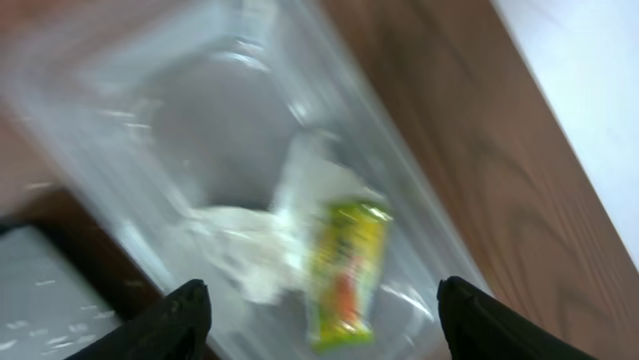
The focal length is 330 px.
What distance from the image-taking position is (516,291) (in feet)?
1.098

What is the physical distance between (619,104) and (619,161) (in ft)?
0.233

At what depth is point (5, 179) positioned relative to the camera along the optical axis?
214 millimetres

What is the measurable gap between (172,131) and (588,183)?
0.425 metres

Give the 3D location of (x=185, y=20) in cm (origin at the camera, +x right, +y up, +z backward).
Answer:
(-10.2, 12.0, -24.1)

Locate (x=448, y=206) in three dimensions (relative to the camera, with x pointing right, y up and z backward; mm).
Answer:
(122, -25, -310)

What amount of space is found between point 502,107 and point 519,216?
113mm

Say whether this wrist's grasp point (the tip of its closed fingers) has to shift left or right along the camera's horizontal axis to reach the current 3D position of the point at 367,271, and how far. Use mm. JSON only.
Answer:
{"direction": "right", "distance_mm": 35}

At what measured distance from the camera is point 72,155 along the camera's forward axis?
22.3cm

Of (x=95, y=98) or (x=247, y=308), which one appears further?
(x=247, y=308)

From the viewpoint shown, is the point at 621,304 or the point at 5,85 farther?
the point at 621,304

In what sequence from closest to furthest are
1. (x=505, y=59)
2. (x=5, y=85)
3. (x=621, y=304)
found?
1. (x=5, y=85)
2. (x=505, y=59)
3. (x=621, y=304)

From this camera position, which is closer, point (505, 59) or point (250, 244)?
point (250, 244)

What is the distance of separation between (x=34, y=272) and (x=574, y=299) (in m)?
0.501

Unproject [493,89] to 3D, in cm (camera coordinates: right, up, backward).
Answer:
(17.1, 9.1, -31.9)

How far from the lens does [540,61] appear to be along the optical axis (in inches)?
11.96

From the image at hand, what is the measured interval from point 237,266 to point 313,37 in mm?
192

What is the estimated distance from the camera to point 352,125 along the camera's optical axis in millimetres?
280

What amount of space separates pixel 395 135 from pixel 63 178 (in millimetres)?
259

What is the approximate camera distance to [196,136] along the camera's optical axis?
24.5 cm

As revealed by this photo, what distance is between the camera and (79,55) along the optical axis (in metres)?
0.223

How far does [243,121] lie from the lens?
0.254m

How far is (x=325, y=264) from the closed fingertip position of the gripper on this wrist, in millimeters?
143

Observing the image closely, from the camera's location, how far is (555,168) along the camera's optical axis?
1.127ft

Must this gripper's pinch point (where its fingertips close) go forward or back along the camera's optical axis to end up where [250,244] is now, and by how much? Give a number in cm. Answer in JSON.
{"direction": "forward", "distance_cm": 14.1}

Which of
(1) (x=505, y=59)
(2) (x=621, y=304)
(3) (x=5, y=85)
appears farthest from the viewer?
(2) (x=621, y=304)

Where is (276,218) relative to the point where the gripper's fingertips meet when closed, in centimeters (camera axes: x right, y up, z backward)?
(-3.3, 0.6, -14.6)
